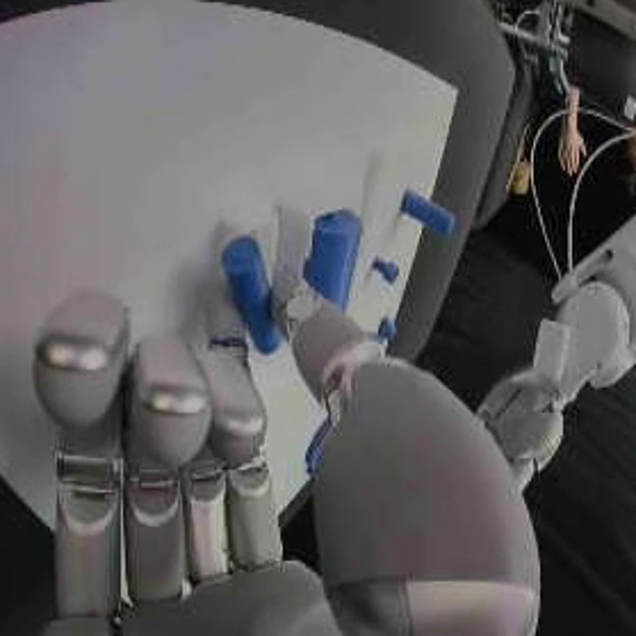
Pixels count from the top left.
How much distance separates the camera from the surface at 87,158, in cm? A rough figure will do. Approximately 7 centimeters.
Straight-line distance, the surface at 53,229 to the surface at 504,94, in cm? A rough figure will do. Approximately 71 centimeters.
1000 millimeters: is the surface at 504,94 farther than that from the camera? No.
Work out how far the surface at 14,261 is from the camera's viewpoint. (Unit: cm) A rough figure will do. Approximately 6 centimeters.
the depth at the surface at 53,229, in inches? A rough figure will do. Approximately 3 inches.
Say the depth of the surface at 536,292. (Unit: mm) Approximately 1978 millimeters.
